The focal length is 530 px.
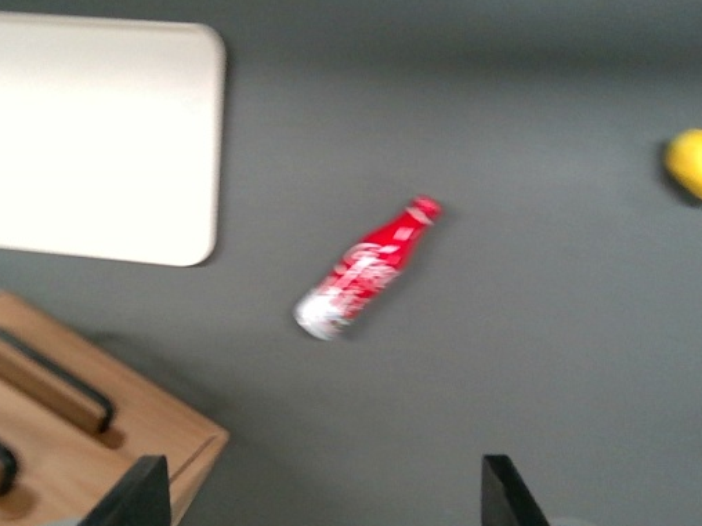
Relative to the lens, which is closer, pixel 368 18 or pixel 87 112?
pixel 368 18

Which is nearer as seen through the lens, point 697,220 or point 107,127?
point 697,220

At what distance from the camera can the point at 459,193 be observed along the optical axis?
0.60m

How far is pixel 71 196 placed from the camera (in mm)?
645

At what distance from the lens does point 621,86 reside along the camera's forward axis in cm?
56.8

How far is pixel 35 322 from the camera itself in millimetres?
640

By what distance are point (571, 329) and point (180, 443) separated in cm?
45.9

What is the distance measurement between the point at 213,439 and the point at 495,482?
578 mm

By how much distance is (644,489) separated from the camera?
24.04 inches

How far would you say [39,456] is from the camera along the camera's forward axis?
0.44m

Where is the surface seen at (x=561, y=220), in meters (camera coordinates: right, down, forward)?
(0.233, -0.047, 0.589)

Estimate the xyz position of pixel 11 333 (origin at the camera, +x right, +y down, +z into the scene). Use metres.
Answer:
(-0.378, 0.079, 0.587)

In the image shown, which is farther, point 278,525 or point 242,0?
point 278,525

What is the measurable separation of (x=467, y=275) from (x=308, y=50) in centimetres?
30.8

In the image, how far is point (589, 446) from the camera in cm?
61.3

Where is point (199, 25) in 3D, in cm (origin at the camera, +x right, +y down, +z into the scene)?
(-17.1, -26.8, 60.7)

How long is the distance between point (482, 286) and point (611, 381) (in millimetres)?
185

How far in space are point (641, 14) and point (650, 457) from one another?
49.1 cm

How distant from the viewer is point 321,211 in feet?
2.02

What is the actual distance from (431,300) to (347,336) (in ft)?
0.35

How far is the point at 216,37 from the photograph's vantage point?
605mm
